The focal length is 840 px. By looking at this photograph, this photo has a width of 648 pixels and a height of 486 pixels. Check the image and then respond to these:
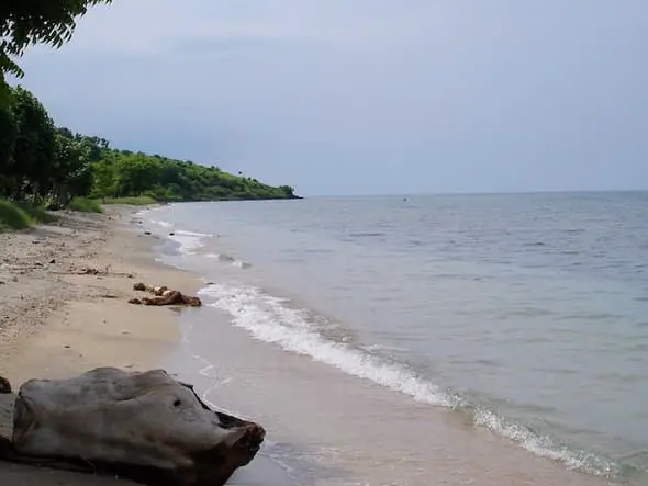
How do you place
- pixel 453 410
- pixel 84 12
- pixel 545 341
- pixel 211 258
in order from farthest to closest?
pixel 211 258 → pixel 545 341 → pixel 453 410 → pixel 84 12

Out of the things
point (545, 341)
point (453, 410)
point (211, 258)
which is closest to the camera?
point (453, 410)

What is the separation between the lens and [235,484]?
20.4 ft

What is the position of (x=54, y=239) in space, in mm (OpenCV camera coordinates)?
(-10689, -126, 32732)

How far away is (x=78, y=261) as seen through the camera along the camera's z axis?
939 inches

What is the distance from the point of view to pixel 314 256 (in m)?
34.0

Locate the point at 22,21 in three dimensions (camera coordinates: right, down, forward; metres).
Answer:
(-2.51, -1.85, 6.84)

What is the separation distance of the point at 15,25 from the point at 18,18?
66 millimetres

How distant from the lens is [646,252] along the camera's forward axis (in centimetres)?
3536

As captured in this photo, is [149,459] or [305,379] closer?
[149,459]

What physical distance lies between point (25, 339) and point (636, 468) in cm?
715

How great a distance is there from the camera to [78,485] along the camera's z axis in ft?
17.7

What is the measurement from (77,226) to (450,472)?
43318 millimetres

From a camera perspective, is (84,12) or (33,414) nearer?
(33,414)

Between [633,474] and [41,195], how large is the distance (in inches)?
2871

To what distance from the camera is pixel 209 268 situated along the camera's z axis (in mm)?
27666

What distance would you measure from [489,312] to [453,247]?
22.1 metres

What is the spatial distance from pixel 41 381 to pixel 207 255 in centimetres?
2809

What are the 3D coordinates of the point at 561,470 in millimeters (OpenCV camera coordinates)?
(1992, 1913, 7292)

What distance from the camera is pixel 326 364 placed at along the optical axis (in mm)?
11471

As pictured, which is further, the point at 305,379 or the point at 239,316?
the point at 239,316

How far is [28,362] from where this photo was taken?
9158 mm

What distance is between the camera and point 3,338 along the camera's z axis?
10278 millimetres
